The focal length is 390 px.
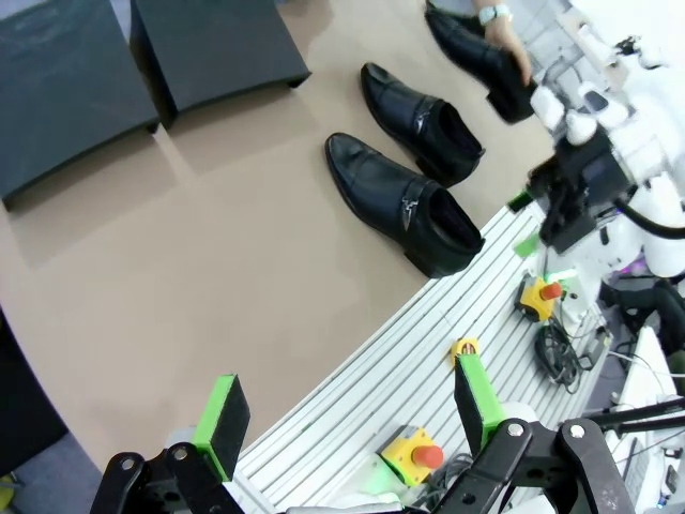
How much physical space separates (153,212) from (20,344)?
8.88 inches

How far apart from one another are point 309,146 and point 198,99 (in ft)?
0.611

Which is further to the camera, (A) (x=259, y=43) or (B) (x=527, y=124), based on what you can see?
(B) (x=527, y=124)

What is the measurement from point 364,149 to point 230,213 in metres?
0.220

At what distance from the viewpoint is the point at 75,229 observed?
1.232 ft

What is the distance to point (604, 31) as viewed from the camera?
249.3cm

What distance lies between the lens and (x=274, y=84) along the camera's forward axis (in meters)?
0.497

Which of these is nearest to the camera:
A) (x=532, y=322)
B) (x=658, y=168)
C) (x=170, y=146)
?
(x=658, y=168)

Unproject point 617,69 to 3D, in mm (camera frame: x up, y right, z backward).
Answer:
(1370, 1910, -2006)

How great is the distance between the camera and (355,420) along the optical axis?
605mm

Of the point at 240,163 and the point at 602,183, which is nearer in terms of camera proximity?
the point at 602,183

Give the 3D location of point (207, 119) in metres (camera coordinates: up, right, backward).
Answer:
(0.203, -0.195, -0.497)

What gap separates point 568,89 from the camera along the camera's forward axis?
3364 millimetres

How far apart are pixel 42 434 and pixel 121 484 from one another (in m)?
1.038

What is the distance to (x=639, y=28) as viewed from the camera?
2.222 metres

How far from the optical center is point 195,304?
41.9 cm

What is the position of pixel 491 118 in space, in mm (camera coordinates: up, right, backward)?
(341, 343, -826)

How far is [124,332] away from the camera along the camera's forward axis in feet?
1.220

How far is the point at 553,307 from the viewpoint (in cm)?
88.8

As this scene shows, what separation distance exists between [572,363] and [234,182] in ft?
2.870

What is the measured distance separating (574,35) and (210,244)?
2454 millimetres

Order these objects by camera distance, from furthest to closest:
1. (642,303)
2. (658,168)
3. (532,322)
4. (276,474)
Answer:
(642,303) → (532,322) → (276,474) → (658,168)

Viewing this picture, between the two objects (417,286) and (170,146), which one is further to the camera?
(417,286)
